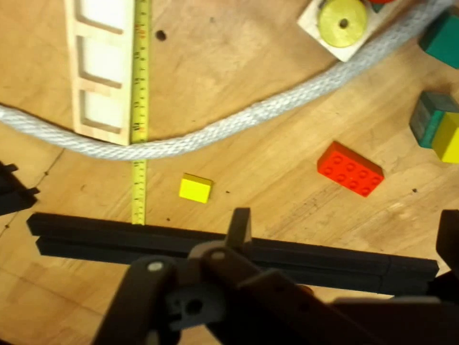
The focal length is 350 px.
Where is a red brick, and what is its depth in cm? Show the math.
Pixel: (350, 168)
Endpoints: (322, 154), (377, 185)
Apparent size = √((377 − 322)² + (185 − 154)²) = 63 px
Physical size ≈ 6.7 cm
Depth = focal length × physical size ÷ apparent size = 350 × 6.7 ÷ 63 = 37.2 cm
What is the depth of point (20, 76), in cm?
33.5
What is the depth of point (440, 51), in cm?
28.0
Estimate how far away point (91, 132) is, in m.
0.356
